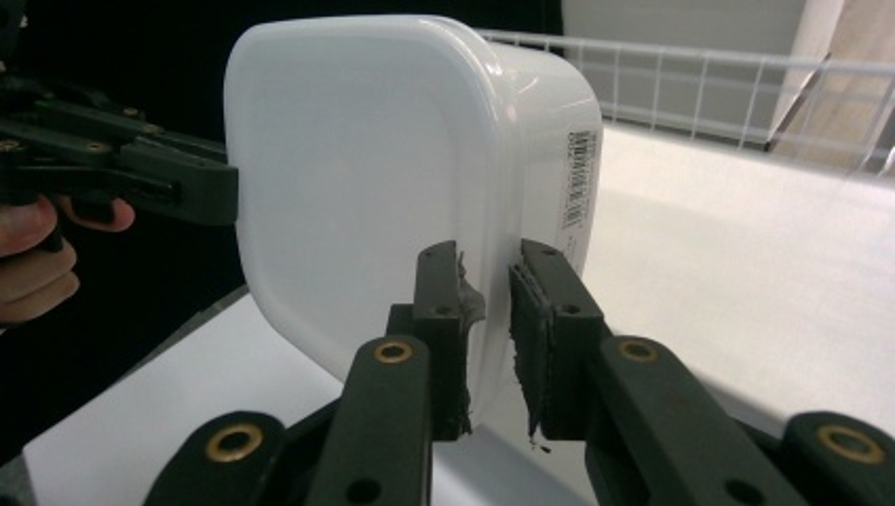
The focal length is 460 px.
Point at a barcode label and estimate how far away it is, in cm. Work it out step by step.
Pixel: (583, 140)
Edge pixels: (576, 225), (583, 130)
Size in pixels = sqrt((583 - 576)**2 + (225 - 130)**2) = 95 px
Physical size ~ 3.1 cm
Depth = focal length * physical size / size in pixels = 460 * 3.1 / 95 = 15.0 cm
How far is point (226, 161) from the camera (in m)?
0.217
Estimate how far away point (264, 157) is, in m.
0.187
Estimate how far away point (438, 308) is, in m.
0.077
